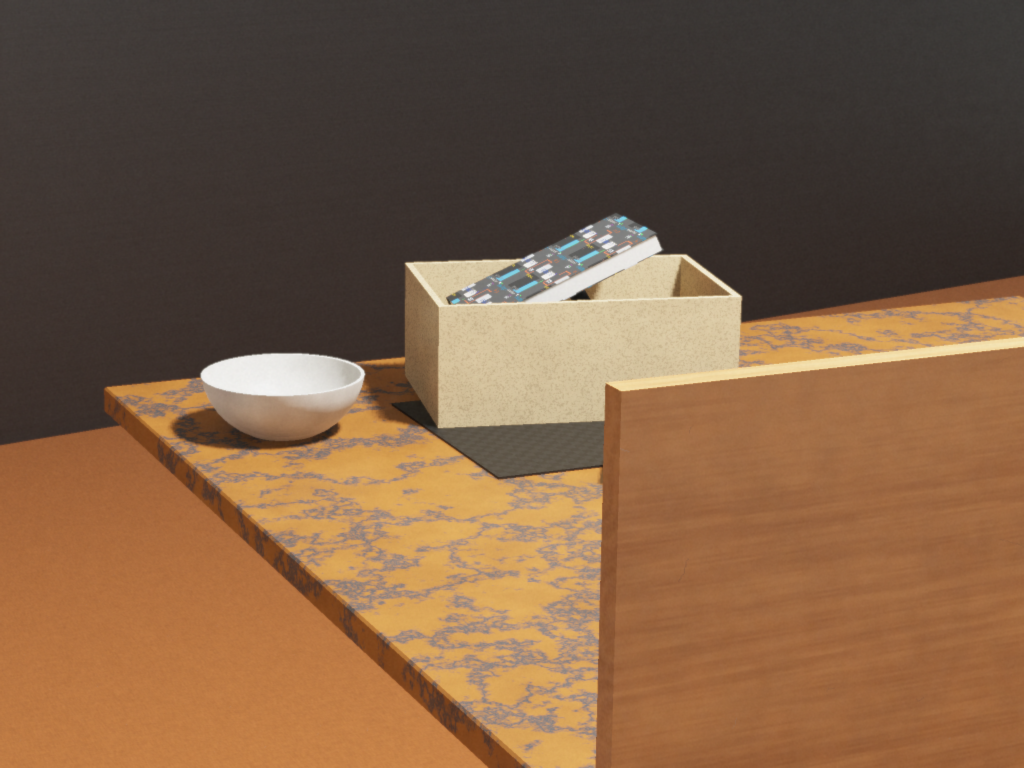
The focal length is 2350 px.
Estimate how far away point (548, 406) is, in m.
2.28
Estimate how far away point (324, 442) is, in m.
2.22
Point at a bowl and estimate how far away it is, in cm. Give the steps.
Pixel: (282, 380)
Endpoints: (208, 397), (356, 397)
Size in pixels = 356 - 208 = 148 px
Actual size ≈ 13.9 cm
Distance = focal length · actual size / size in pixels = 2350 · 13.9 / 148 = 220.7 cm
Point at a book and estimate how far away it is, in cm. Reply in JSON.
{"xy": [566, 265], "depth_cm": 232.6}
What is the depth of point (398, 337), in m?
5.76
